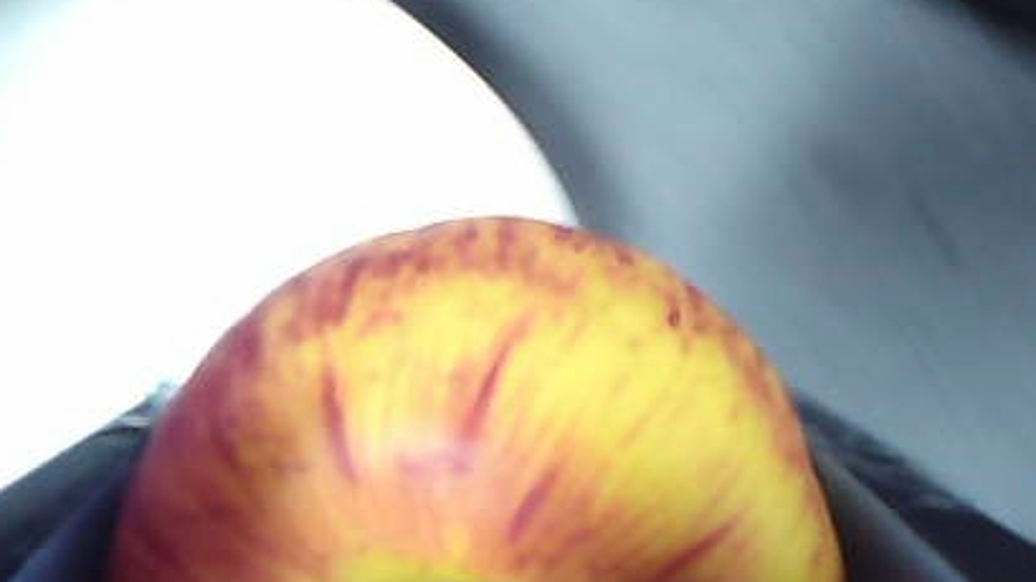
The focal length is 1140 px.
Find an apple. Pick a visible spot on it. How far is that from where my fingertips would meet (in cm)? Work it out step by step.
Where the fingertips would meet: pixel (472, 422), depth ~ 13.4 cm
Apple: pixel (485, 469), depth ~ 9.1 cm
Forward = object depth - fingertip depth = 9.1 - 13.4 = -4.3 cm
Right of the fingertips ~ 0.1 cm
Down from the fingertips ~ -0.5 cm
Distance = sqrt(forward**2 + right**2 + down**2) = sqrt((-4.3)**2 + 0.1**2 + (-0.5)**2) = 4.3 cm
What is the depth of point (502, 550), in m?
0.091
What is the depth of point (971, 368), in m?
0.274
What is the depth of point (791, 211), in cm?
28.5
